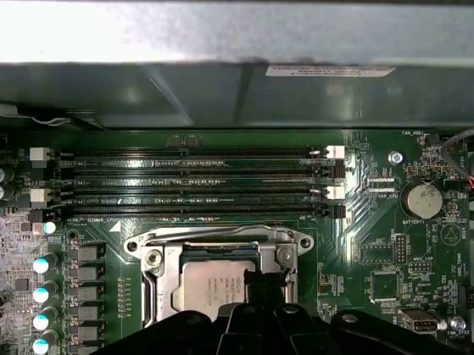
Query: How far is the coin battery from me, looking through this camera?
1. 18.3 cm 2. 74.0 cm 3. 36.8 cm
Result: 1. 18.3 cm
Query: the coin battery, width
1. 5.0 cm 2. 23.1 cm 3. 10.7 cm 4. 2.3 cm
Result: 4. 2.3 cm
